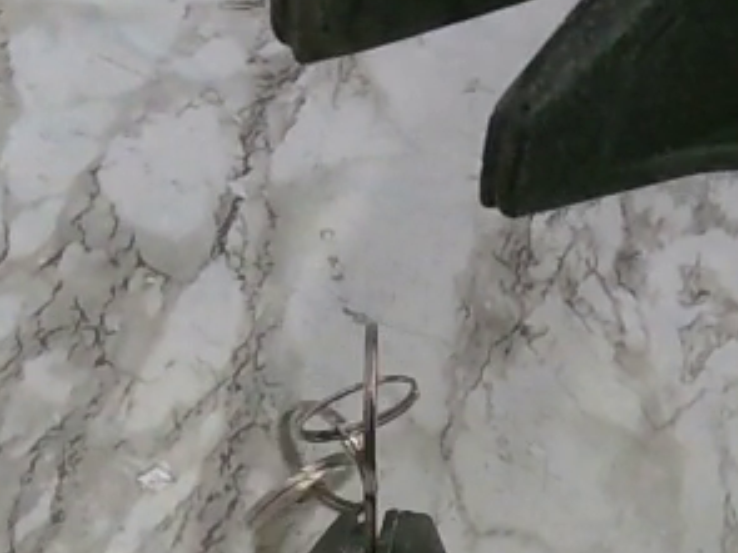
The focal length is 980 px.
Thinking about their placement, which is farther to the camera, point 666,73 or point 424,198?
point 424,198

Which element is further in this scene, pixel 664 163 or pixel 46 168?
pixel 46 168

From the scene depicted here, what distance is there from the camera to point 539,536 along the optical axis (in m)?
0.341

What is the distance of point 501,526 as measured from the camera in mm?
338

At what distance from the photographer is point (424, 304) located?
0.381m

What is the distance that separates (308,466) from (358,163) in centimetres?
13.9

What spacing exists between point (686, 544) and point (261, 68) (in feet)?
0.840

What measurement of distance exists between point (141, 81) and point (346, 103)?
8.5cm

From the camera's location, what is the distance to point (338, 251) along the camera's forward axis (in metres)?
0.381

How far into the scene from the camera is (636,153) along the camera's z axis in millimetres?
107

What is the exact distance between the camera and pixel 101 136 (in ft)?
1.218

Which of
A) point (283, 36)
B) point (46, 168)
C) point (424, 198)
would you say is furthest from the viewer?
point (424, 198)

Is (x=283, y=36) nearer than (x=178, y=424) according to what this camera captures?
Yes

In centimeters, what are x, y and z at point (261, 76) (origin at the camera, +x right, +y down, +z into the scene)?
(-4.3, -8.0, 41.7)

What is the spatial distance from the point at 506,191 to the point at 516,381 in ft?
0.924

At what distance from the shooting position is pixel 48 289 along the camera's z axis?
328 mm

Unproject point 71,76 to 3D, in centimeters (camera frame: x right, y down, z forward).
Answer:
(-10.9, -7.3, 38.2)

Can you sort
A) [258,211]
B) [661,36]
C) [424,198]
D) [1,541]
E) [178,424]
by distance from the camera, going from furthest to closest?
[424,198] → [258,211] → [178,424] → [1,541] → [661,36]

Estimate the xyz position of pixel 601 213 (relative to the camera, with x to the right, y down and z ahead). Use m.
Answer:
(0.106, -0.028, 0.448)

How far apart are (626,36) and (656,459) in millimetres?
312

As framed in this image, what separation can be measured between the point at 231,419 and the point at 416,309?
0.296 feet

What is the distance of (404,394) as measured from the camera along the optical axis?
35.5 centimetres

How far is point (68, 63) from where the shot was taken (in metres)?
0.384
